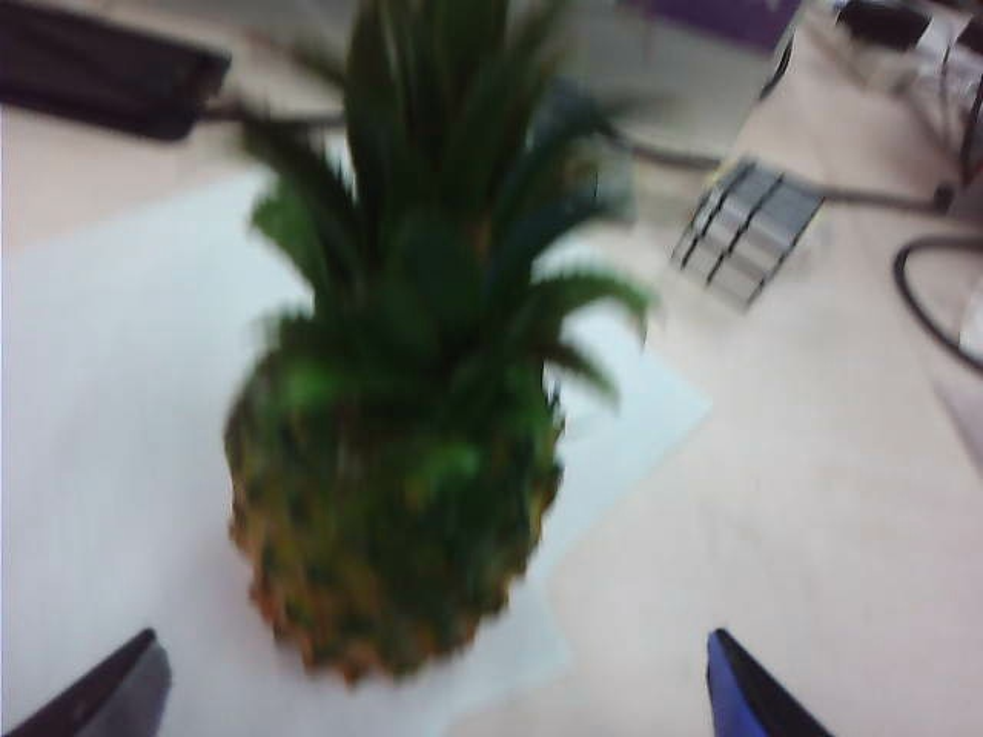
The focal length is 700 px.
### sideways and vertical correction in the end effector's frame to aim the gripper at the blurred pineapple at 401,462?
0.6 inches left, 0.9 inches down

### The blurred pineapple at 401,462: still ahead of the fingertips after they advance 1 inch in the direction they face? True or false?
true

